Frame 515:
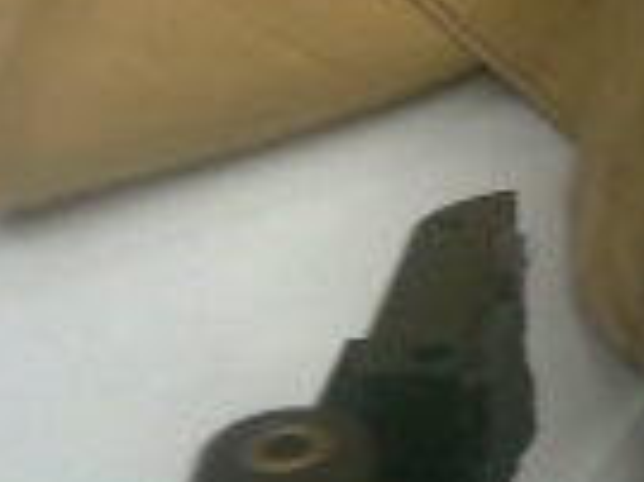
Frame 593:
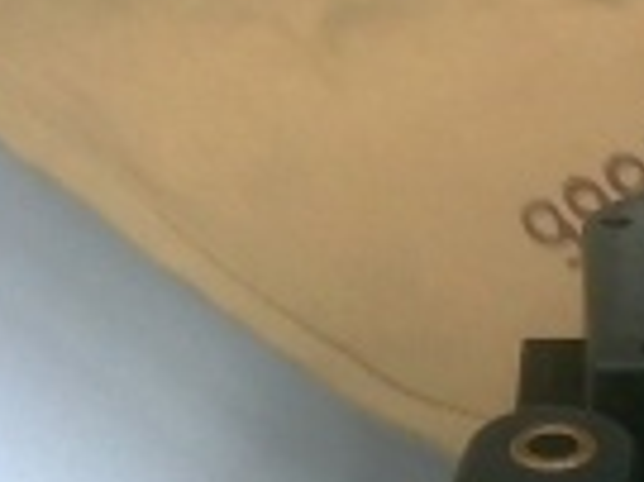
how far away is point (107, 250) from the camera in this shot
21.5 cm.
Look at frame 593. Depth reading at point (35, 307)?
21.2 cm.
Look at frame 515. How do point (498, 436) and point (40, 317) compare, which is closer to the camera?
Point (498, 436).
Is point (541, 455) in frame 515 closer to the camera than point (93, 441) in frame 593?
Yes.
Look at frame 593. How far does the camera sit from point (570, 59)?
18.0 cm.
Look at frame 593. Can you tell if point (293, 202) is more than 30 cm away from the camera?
No.
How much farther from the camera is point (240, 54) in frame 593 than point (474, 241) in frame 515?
8.8 cm.
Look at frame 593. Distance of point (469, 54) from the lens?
18.2 cm.
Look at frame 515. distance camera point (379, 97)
15.2 cm.
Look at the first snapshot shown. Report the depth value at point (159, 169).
16.1 cm.
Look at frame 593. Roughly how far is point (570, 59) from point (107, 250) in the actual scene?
9.6 cm.
